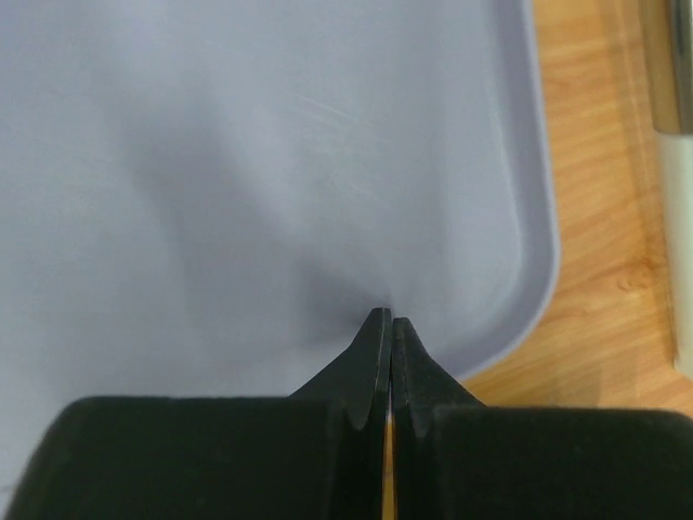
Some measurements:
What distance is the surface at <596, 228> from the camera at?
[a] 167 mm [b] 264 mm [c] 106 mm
a
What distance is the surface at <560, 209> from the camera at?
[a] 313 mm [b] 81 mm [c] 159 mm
c
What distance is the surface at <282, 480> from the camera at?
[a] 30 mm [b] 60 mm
a
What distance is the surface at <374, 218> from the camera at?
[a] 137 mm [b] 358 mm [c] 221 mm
a
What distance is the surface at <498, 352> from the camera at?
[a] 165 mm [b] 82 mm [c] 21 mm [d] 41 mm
a
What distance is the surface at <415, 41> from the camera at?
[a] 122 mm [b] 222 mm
a
